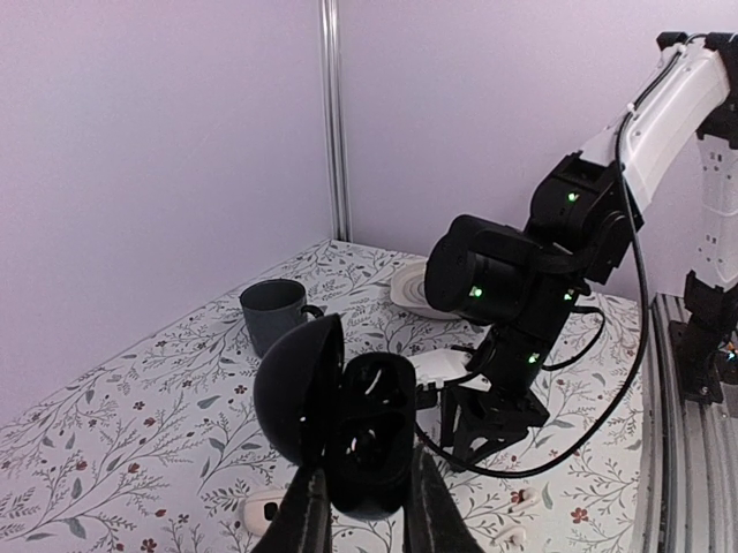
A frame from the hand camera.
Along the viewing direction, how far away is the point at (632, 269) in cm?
64
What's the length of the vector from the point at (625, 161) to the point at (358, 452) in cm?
27
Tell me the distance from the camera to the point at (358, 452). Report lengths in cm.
9
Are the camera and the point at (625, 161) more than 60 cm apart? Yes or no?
no
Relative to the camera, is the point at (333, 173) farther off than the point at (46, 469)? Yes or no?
yes
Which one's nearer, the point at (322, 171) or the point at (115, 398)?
point at (115, 398)
